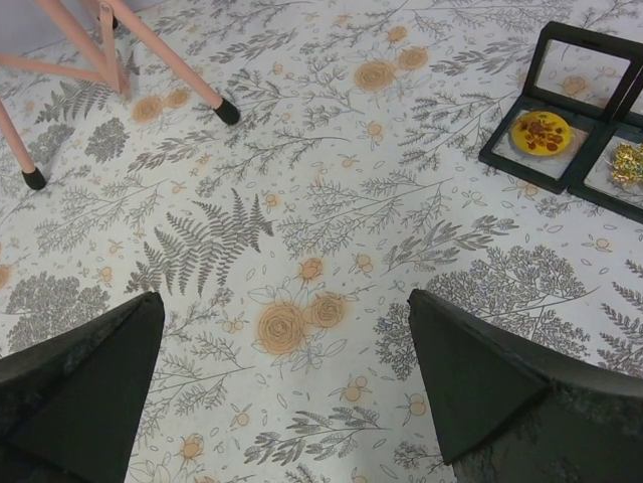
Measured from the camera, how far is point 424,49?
1.441 ft

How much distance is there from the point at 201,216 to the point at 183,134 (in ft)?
0.361

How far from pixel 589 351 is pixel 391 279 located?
0.142m

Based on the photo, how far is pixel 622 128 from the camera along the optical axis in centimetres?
35.5

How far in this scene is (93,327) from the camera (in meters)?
0.102

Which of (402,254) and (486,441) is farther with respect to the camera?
(402,254)

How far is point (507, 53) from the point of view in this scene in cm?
41.5

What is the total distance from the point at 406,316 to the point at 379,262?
5.0cm

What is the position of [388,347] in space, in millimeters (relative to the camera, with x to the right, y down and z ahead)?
(50, 81, 335)

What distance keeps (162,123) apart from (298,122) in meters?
0.164

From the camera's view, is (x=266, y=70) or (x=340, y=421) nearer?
(x=340, y=421)

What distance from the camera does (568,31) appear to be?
1.057 ft

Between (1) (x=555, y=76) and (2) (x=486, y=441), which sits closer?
(2) (x=486, y=441)

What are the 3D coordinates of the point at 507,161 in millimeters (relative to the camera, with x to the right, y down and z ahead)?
(152, -65, 368)

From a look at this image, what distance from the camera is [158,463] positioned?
0.336 metres

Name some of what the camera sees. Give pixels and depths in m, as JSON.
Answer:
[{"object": "floral cloth", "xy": [284, 297], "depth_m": 0.369}]

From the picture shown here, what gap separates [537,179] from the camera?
357 millimetres

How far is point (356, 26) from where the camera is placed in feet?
1.548
